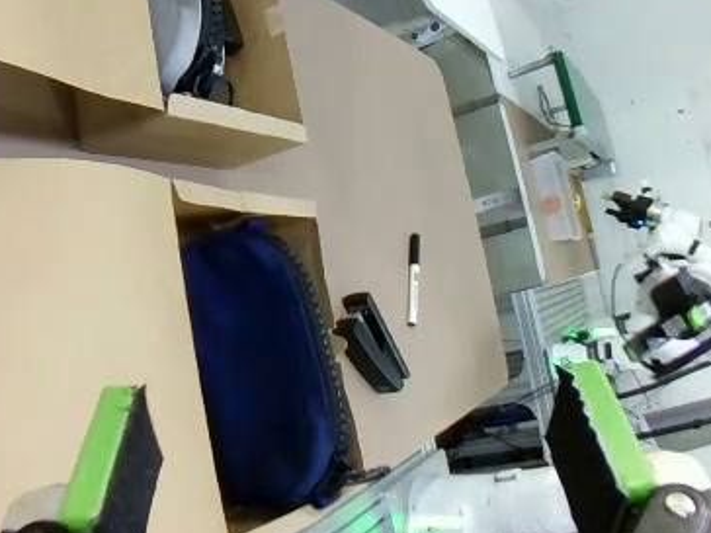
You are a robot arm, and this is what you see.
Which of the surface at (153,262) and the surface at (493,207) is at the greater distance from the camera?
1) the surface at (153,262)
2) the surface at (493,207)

2)

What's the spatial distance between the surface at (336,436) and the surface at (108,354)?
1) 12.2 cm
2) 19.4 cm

2)

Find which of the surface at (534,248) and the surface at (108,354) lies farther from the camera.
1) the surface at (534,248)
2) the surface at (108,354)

1)

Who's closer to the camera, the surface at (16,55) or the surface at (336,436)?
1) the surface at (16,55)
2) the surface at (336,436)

1)

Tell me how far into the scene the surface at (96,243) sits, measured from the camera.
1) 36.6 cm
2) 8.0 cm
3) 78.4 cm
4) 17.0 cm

1)

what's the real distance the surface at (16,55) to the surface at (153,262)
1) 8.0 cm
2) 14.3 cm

2)

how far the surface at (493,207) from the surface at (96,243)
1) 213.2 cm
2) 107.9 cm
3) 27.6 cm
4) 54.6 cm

1)

